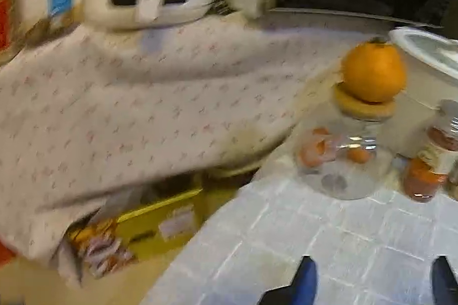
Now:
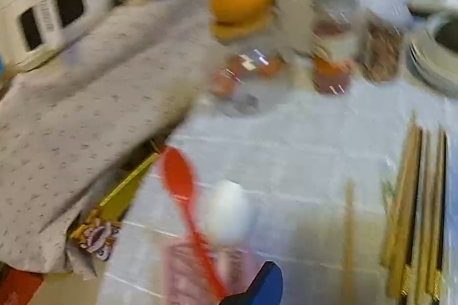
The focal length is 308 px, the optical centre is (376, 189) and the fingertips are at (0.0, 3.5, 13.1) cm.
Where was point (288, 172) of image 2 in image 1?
[378, 270]
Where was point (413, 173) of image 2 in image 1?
out of view
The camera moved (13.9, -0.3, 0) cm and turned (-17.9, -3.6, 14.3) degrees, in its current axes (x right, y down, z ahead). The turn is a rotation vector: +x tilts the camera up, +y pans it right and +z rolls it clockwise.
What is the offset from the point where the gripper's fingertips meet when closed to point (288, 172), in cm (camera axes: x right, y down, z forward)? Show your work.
In image 1: (378, 270)
Lens distortion: small
Without the rotation = (378, 270) rotated by (17.9, 3.6, -14.3) degrees = (405, 168)
Shift in x = 405 − 288 = 117 px
Pixels from centre = 405 − 376 = 29 px
Depth = (focal length × move right − pixels from centre × move ahead) ÷ shift = (308 × 13.9 − 29 × 0) ÷ 117 = (4281.2 − 0) ÷ 117 = 4281.2 ÷ 117 = 36.6 cm
Right of the camera ≈ -10.8 cm
Down from the camera ≈ -2.1 cm
Offset = (right, down, depth) − fingertips = (-10.8, -2.1, 36.6) − (0.0, 3.5, 13.1) = (-10.8, -5.6, 23.5) cm
Between the fingers? no
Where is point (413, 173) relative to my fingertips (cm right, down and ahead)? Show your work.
In image 1: out of view, so can't triangulate
Depth by eye ≈ 37.5 cm
Right of the camera = (x − centre x) × depth ÷ focal length = (413 − 376) × 37.5 ÷ 308 = 4.5 cm
Down from the camera = (y − centre y) × depth ÷ focal length = (173 − 189) × 37.5 ÷ 308 = -1.9 cm
Offset = (right, down, depth) − fingertips = (4.5, -1.9, 37.5) − (0.0, 3.5, 13.1) = (4.5, -5.4, 24.4) cm
Between the fingers? no
